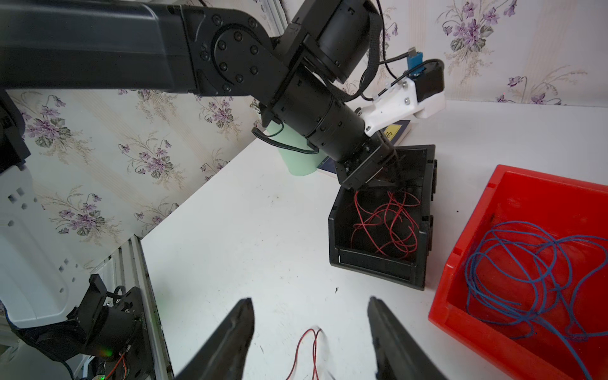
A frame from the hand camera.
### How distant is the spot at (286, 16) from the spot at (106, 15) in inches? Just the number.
27.6

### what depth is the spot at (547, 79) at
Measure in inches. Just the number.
15.0

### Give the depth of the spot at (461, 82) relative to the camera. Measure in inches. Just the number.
18.7

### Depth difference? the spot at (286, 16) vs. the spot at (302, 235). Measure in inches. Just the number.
12.1

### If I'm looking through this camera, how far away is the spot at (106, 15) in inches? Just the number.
5.5

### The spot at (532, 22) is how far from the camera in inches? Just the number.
14.0

